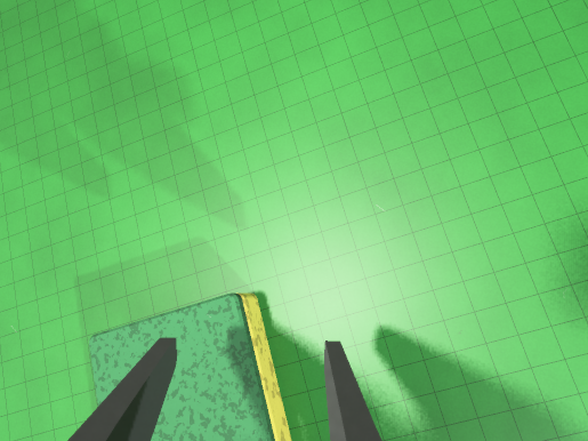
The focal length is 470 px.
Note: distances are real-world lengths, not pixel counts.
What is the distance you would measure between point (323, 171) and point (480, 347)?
0.091 m

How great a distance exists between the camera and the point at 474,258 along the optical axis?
7.17 inches

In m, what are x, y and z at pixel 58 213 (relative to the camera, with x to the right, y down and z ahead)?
(-0.115, -0.004, 0.234)

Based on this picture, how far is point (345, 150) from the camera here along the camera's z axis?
201mm

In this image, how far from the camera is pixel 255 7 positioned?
8.78 inches

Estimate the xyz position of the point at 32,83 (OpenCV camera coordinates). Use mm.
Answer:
(-140, -73, 251)

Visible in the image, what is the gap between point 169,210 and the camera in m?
0.219

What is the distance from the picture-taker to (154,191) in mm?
222

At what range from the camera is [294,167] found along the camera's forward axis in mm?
206

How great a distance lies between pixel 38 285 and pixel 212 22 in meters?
0.152

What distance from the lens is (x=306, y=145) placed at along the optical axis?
20.6 cm

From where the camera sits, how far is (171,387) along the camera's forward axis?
18.0 cm

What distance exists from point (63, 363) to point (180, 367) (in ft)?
0.249
